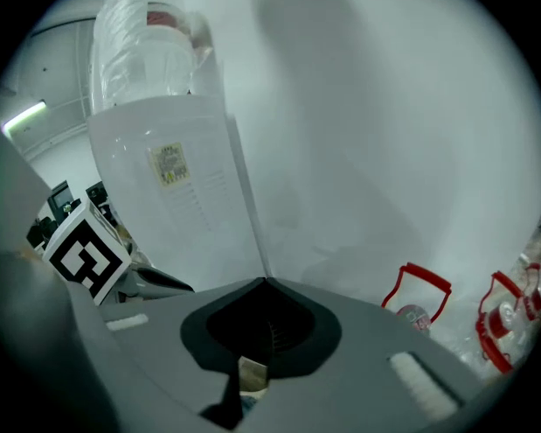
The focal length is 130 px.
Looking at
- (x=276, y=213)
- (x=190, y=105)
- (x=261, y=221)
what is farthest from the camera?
(x=261, y=221)

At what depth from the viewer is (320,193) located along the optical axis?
289 millimetres

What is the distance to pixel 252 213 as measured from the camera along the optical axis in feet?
1.320

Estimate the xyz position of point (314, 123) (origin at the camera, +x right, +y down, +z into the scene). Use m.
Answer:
(0.084, -0.178, 0.217)

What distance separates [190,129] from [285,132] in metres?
0.188

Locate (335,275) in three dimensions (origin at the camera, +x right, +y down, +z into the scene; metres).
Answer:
(0.220, 0.200, 0.403)

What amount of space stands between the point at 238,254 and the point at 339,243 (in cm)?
29.5

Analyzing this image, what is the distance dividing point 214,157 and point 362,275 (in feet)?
1.710

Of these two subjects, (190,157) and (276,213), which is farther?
(276,213)

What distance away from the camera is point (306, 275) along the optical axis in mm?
480

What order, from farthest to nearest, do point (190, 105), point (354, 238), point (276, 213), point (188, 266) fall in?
point (276, 213)
point (354, 238)
point (188, 266)
point (190, 105)

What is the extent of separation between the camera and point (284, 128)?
248 millimetres

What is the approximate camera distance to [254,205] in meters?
0.404

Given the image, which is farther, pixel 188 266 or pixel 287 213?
pixel 287 213

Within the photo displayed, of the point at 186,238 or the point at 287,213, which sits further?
the point at 287,213

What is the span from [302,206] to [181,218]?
0.275 metres

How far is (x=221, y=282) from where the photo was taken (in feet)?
1.136

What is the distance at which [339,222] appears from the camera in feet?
0.992

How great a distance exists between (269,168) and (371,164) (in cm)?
22.5

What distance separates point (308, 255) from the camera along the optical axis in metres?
0.416

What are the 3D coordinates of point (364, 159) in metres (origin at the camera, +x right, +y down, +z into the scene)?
(0.177, -0.107, 0.208)

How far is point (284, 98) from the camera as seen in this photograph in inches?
8.34

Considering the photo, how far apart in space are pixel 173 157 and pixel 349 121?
0.316 metres
